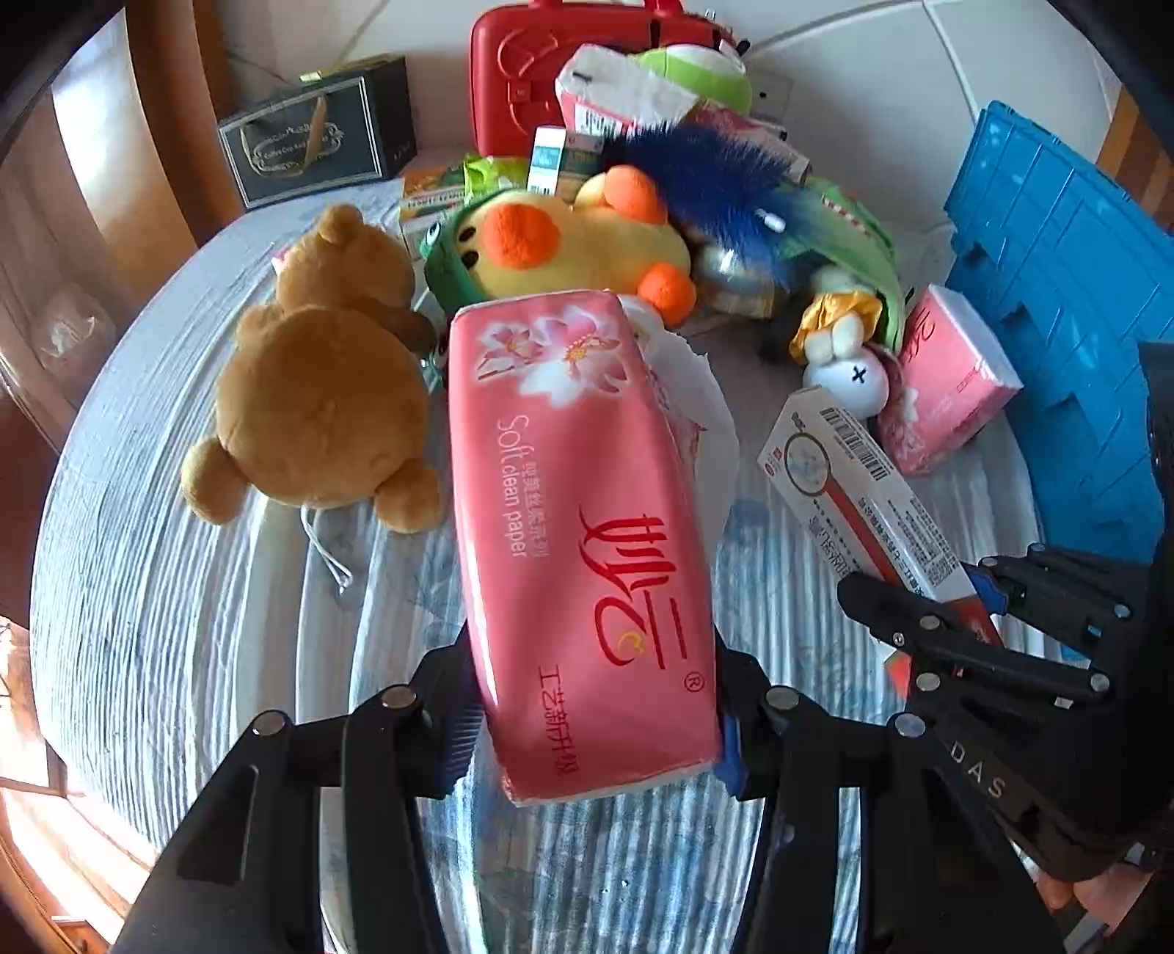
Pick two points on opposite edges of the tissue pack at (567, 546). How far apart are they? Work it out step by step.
Physical size ≈ 4.9 cm
Edge pixels: (459, 558), (700, 532)
Size in pixels = √((700 − 459)² + (558 − 532)²) = 242 px
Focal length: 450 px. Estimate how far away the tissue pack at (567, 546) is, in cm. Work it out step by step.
Depth = focal length × physical size ÷ size in pixels = 450 × 4.9 ÷ 242 = 9.1 cm
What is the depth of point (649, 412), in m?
0.096
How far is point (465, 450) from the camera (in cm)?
9.3
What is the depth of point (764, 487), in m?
0.241
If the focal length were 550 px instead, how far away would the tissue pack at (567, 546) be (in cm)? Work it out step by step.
Depth = focal length × physical size ÷ size in pixels = 550 × 4.9 ÷ 242 = 11.1 cm
